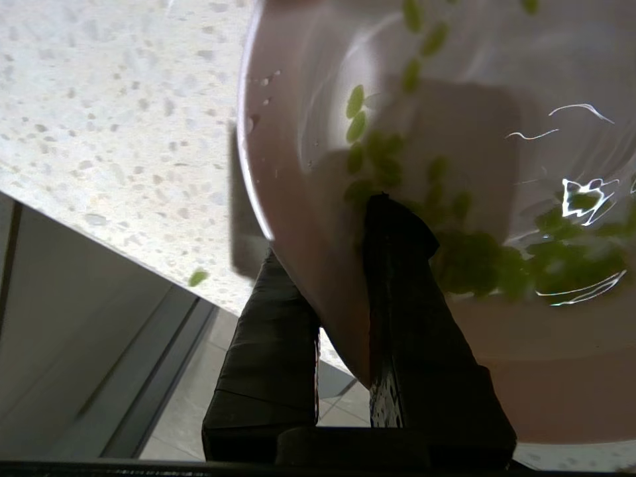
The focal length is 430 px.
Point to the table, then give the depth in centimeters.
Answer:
[71, 132], 13.4 centimeters

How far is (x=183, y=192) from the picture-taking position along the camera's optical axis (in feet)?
0.467

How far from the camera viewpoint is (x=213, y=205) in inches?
5.65

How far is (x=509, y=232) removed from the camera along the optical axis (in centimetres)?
14.0

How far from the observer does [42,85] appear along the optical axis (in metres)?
0.127

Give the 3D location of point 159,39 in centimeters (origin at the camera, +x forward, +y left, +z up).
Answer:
(11.6, 4.3, 5.5)

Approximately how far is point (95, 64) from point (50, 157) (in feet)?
0.127

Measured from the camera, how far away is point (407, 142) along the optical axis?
0.126m

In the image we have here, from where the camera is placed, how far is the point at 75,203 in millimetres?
149

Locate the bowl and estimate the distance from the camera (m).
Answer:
(535,199), 0.134 m

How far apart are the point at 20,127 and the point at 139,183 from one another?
0.041 metres

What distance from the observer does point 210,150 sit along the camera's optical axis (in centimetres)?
13.3

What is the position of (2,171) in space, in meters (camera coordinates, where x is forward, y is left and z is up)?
(0.144, 0.110, 0.024)

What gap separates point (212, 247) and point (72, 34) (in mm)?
77

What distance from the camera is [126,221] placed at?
0.151m

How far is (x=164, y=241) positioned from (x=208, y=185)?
31 mm
